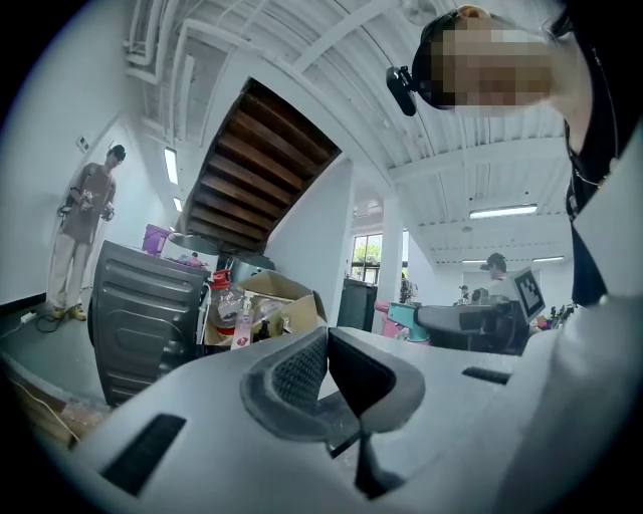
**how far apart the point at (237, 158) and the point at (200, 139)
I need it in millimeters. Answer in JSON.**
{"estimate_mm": 714}

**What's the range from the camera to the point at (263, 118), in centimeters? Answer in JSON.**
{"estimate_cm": 118.9}

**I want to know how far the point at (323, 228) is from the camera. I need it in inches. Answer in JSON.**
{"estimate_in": 64.6}

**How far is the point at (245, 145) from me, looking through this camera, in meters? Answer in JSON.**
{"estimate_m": 1.350}

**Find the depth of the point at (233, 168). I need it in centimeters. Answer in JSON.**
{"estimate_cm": 147.6}

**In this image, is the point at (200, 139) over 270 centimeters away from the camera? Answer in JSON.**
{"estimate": false}

